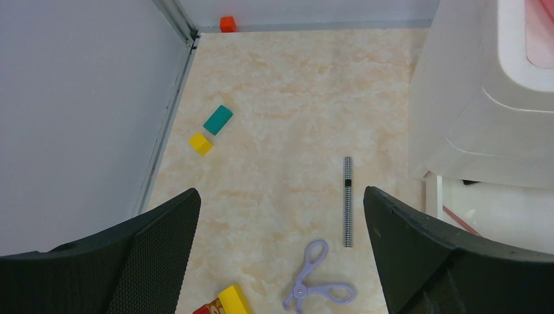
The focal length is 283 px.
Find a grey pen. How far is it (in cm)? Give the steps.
Pixel: (347, 202)
Endpoints: (348, 156), (348, 247)
Size in pixels = 247 - 156 = 91 px
Real size: about 12.9 cm
Distance = focal length * real size / size in pixels = 283 * 12.9 / 91 = 40.1 cm
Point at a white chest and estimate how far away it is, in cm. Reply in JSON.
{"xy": [470, 117], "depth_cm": 21.5}
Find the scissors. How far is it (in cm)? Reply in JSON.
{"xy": [300, 290], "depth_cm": 36.4}
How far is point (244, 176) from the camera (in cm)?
45.2
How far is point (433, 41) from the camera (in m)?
0.33
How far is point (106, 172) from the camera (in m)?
0.45
